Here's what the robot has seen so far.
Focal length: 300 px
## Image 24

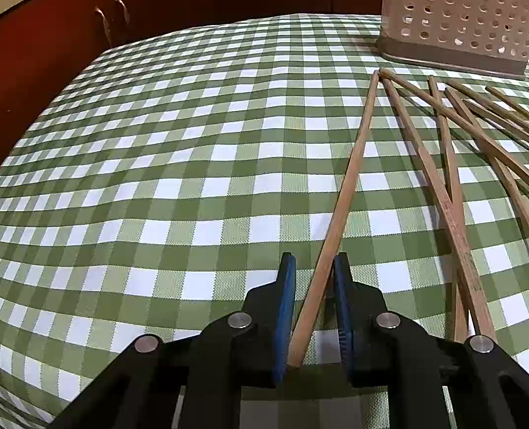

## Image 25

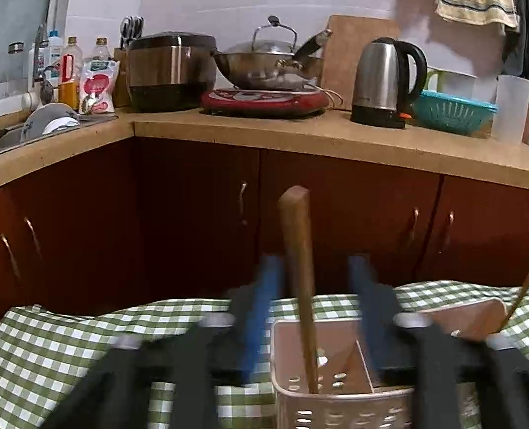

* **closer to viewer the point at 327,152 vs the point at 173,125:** The point at 327,152
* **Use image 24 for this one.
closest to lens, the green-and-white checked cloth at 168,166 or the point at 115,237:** The point at 115,237
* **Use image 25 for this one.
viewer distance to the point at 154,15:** 45.4 inches
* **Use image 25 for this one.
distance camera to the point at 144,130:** 27.4 inches
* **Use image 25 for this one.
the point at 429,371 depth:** 2.1 inches
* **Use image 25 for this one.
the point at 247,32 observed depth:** 41.3 inches
